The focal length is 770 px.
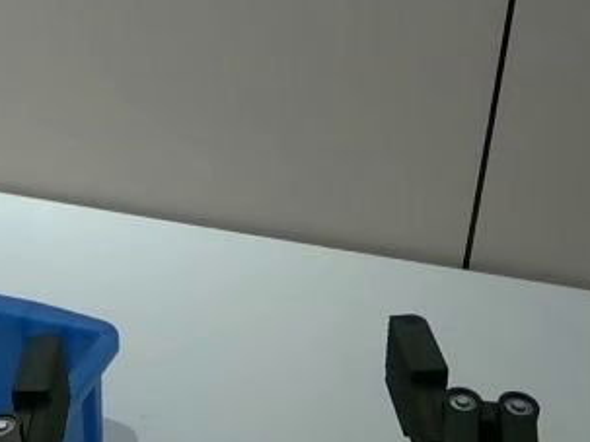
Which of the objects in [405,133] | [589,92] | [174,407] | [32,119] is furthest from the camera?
[32,119]

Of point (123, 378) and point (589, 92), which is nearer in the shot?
point (123, 378)

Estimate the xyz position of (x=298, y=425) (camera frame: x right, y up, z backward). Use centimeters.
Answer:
(0.1, -11.1, -43.4)

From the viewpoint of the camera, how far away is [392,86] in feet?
1.792

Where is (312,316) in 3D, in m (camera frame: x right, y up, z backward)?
(0.010, -0.063, -0.523)

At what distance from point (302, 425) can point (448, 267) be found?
213 millimetres

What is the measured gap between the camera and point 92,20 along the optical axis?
0.564 m

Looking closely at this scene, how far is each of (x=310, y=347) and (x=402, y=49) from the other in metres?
0.211

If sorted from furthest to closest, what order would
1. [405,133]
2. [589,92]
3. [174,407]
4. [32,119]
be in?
[32,119] > [405,133] > [589,92] > [174,407]

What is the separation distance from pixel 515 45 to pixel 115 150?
0.311 m

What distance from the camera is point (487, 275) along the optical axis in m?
0.583

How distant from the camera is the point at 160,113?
23.22 inches

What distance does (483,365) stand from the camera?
49.3 cm

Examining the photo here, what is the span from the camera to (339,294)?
1.799ft

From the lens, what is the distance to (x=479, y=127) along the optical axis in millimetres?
547

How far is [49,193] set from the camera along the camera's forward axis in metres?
0.641

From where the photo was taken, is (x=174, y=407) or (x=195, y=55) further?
(x=195, y=55)

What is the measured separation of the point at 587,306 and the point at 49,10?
445mm

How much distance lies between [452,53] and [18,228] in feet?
1.155

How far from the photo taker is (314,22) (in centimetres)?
53.6

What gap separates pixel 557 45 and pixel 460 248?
163 mm

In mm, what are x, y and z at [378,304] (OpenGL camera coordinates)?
(55, -56, -540)
